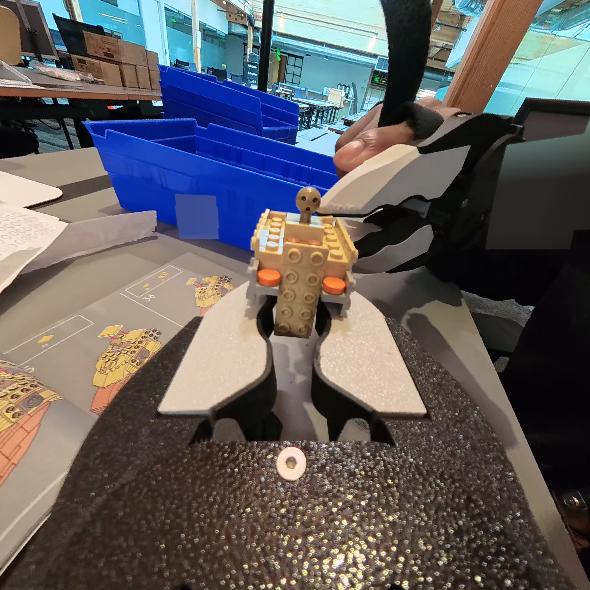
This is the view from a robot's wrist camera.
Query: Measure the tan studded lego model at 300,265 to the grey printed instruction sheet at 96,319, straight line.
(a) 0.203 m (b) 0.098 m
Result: (a) 0.203 m
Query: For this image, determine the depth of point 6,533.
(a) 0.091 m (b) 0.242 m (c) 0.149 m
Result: (a) 0.091 m
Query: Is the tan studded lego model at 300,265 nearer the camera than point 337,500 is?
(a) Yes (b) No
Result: (b) No
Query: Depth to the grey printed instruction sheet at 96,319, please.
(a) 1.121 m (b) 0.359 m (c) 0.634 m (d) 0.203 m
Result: (d) 0.203 m
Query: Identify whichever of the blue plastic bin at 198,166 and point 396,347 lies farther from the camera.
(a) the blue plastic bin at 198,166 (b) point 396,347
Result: (a) the blue plastic bin at 198,166
